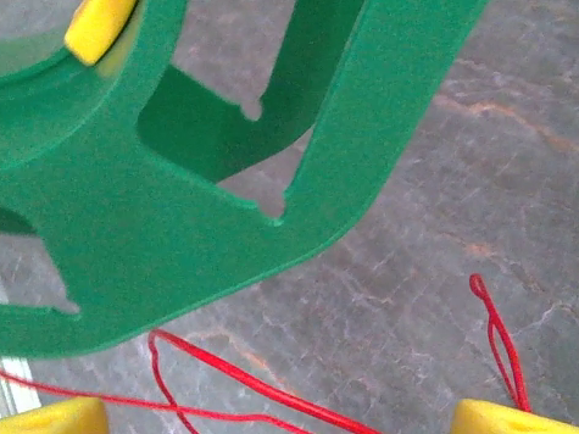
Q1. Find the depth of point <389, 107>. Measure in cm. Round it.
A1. around 12 cm

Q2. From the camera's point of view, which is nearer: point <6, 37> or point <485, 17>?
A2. point <485, 17>

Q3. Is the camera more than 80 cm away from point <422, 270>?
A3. no

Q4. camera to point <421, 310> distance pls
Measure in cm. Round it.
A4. around 34 cm

